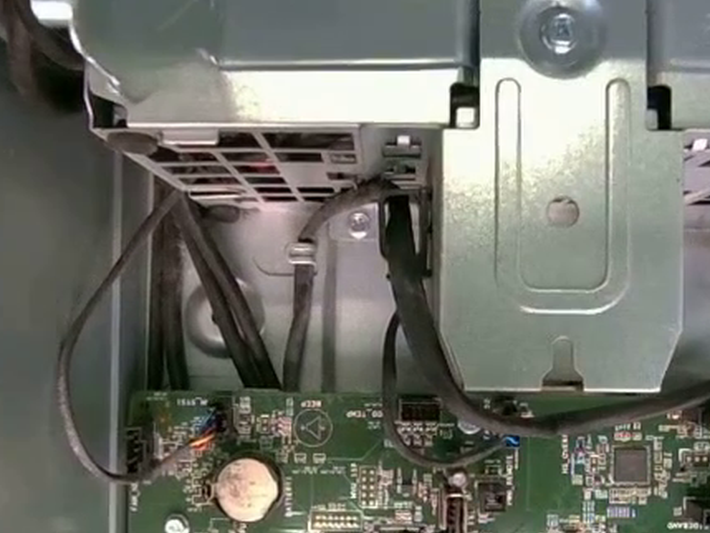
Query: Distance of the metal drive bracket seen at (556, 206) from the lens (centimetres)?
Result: 13.2
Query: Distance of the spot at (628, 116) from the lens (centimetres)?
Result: 13.2
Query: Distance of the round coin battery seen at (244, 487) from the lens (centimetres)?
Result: 20.4
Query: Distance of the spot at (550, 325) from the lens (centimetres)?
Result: 13.0
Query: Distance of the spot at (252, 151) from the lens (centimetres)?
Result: 15.9
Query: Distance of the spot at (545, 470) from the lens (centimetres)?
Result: 20.7
